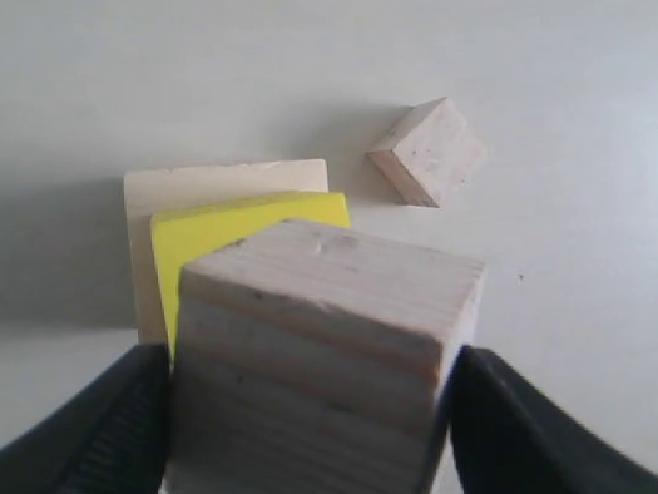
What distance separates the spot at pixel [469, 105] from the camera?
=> 13.7 in
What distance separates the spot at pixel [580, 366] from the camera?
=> 15.0 in
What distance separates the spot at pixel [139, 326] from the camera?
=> 9.3 in
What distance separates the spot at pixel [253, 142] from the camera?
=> 12.5 in
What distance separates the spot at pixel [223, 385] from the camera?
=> 4.2 in
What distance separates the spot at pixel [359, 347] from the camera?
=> 3.9 in
